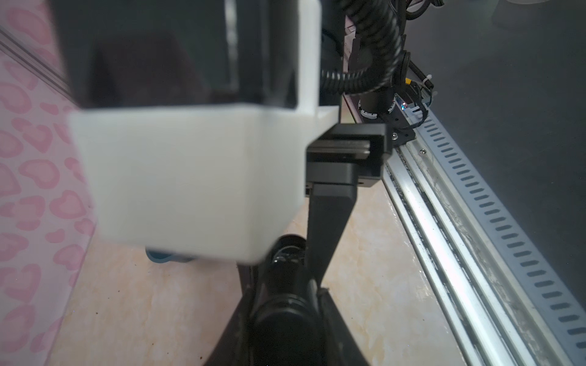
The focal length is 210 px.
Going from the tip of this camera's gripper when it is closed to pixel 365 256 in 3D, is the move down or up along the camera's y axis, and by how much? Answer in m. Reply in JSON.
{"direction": "down", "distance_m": 0.056}

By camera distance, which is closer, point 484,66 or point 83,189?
point 484,66

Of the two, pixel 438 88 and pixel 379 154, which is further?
pixel 438 88

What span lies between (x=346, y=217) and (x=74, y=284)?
69.2 cm

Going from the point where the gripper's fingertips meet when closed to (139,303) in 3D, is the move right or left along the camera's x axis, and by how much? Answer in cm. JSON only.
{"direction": "left", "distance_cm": 28.2}

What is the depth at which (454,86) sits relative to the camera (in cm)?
40.1

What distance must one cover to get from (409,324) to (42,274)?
0.728 metres

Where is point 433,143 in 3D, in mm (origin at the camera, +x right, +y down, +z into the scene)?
(263, -65, 363)

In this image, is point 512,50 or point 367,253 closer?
point 367,253

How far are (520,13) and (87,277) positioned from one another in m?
1.094

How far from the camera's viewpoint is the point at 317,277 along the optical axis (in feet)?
0.339

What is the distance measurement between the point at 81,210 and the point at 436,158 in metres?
0.850

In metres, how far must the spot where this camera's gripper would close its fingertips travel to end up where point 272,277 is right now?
0.020

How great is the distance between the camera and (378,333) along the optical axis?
0.886 feet

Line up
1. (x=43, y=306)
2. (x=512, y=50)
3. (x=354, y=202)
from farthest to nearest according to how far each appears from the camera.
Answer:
(x=43, y=306) > (x=512, y=50) > (x=354, y=202)

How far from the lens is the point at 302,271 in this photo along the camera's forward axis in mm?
86

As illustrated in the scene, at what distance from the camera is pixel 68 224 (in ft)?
1.721

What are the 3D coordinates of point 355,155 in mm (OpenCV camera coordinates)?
(33, -12, 98)

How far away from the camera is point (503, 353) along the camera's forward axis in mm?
231

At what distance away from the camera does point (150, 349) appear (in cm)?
35.3

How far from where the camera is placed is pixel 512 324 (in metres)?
0.238

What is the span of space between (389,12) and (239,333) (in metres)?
0.104

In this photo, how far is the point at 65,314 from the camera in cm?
44.6

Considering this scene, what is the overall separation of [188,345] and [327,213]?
15.04 inches

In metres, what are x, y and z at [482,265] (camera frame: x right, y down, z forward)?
(0.258, 0.101, 0.267)

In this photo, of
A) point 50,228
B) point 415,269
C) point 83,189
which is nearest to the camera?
point 415,269

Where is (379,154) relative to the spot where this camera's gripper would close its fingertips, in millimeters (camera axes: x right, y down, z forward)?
(46, -63, 3)
